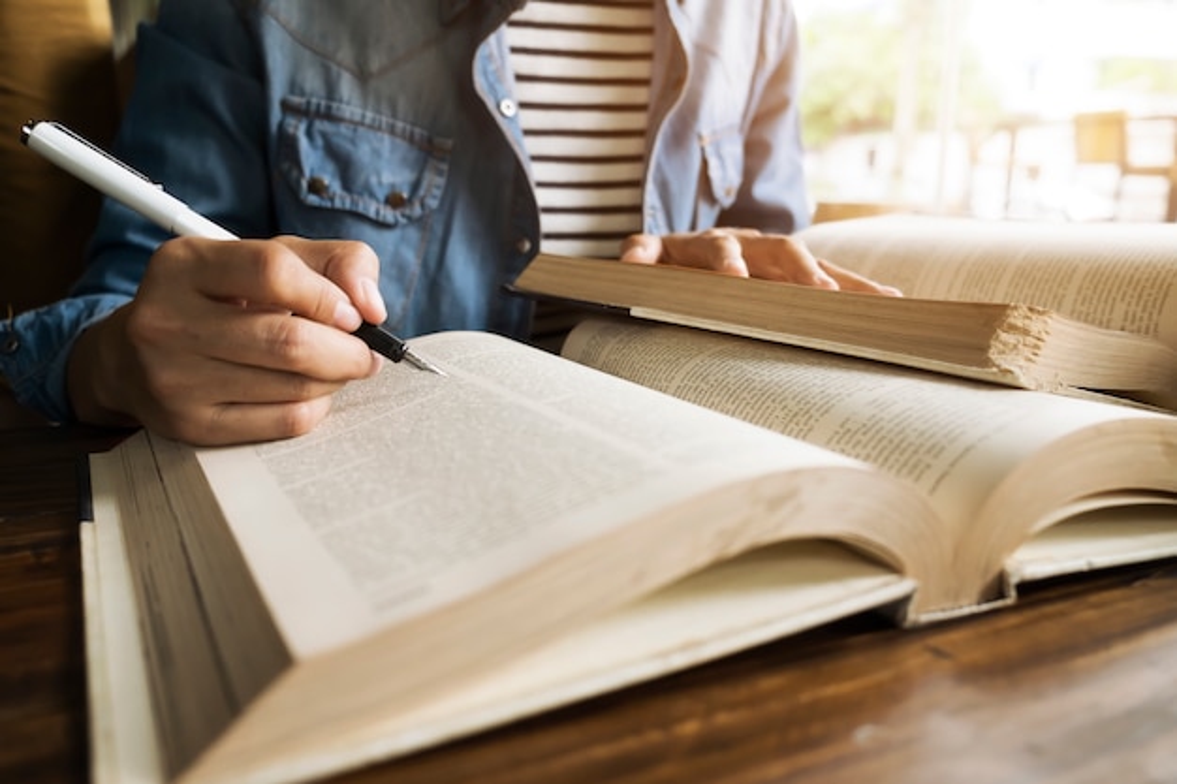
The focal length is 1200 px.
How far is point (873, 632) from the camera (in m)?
0.26
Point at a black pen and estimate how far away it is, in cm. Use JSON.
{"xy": [164, 209], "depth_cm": 34.5}
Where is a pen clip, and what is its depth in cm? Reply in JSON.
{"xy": [87, 143], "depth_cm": 34.0}
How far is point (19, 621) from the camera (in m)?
0.26
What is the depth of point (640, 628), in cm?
24.2
